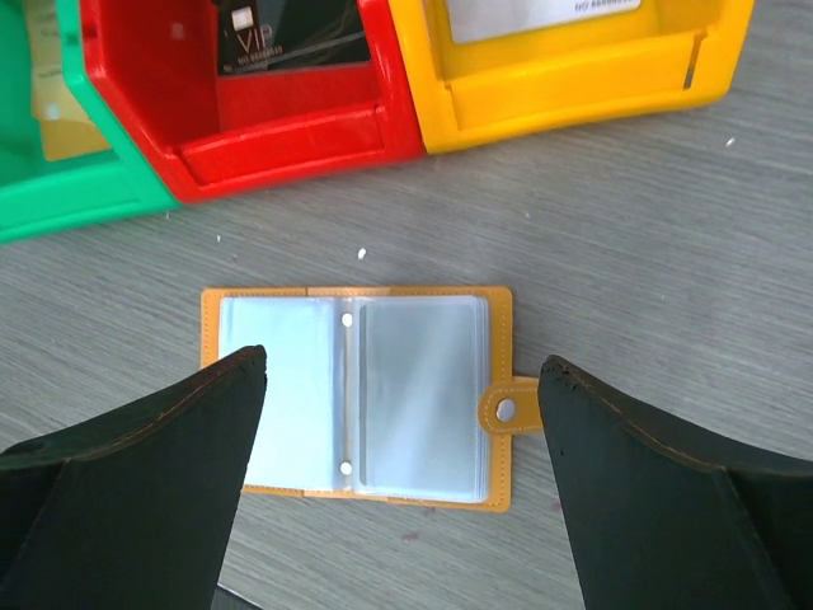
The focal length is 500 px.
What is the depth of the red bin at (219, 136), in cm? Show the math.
Actual size: about 12.2 cm
Opposite edges: (107, 101), (412, 101)
Size in pixels = 412 - 107 = 305 px
Depth = focal length * actual size / size in pixels = 500 * 12.2 / 305 = 20.0 cm
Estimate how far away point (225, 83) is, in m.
0.261
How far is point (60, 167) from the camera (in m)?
0.283
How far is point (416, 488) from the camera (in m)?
0.231
